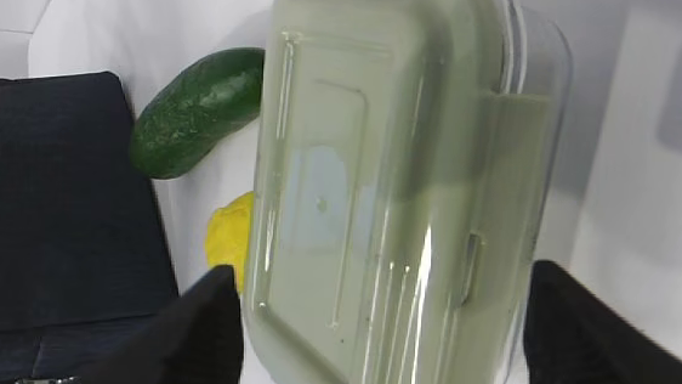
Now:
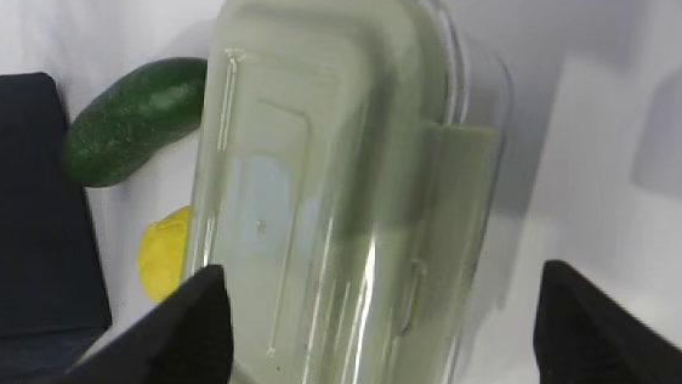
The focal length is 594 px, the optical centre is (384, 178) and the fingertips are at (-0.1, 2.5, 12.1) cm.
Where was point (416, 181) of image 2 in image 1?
[473, 152]
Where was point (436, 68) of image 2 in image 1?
[492, 36]
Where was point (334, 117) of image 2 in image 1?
[389, 92]
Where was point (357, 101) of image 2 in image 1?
[412, 74]
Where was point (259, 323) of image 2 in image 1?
[322, 299]
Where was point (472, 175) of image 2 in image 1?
[530, 146]
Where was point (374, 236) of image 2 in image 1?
[432, 209]
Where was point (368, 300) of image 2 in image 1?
[427, 272]
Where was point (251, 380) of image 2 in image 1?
[316, 353]
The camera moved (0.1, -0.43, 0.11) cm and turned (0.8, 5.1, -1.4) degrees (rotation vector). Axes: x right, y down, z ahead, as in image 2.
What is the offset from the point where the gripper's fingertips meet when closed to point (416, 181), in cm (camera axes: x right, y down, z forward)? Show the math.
In image 1: (473, 152)
Lens distortion: small
Without the rotation = (473, 152) rotated by (-0.8, -5.1, 1.4) degrees = (420, 162)
Disparity in y = 162 - 181 = -19 px
Pixels from centre = 162 - 178 = -16 px
Depth = (focal length × move down - pixels from centre × move ahead) / disparity = (594 × (-0.43) - (-16) × 0.11) / (-19) = (-255.42 - (-1.76)) / (-19) = -253.66 / (-19) = 13.4 cm
Right of the camera = (x - centre x) × depth / focal length = (416 - 384) × 13.4 / 594 = 0.7 cm
Down from the camera = (y - centre y) × depth / focal length = (181 - 178) × 13.4 / 594 = 0.1 cm
From the fingertips = (right, down, depth) - fingertips = (0.7, 0.1, 13.4) - (-0.1, 2.5, 12.1) = (0.8, -2.4, 1.3) cm
Between the fingers? no
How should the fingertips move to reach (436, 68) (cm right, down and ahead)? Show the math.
In image 1: (492, 36)
Lens distortion: small
Without the rotation = (492, 36) rotated by (-0.8, -5.1, 1.4) degrees = (441, 48)
Disparity in y = 48 - 68 = -20 px
Pixels from centre = 48 - 178 = -130 px
Depth = (focal length × move down - pixels from centre × move ahead) / disparity = (594 × (-0.43) - (-130) × 0.11) / (-20) = (-255.42 - (-14.3)) / (-20) = -241.12 / (-20) = 12.1 cm
Right of the camera = (x - centre x) × depth / focal length = (436 - 384) × 12.1 / 594 = 1.1 cm
Down from the camera = (y - centre y) × depth / focal length = (68 - 178) × 12.1 / 594 = -2.2 cm
From the fingertips = (right, down, depth) - fingertips = (1.1, -2.2, 12.1) - (-0.1, 2.5, 12.1) = (1.2, -4.7, 0.0) cm
Between the fingers? no
